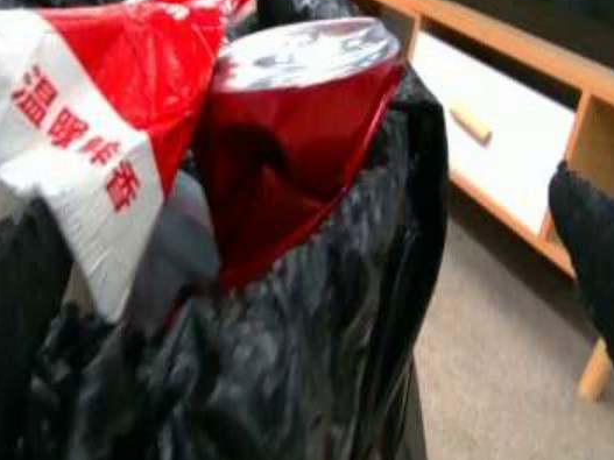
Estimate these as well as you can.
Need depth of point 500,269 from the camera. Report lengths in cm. 134.7 centimeters.
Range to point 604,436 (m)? 0.960 meters.
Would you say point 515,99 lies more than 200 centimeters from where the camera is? No.
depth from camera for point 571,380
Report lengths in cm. 106.2 centimeters.
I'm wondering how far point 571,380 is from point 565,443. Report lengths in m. 0.171 meters.
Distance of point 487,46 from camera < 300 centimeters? Yes.
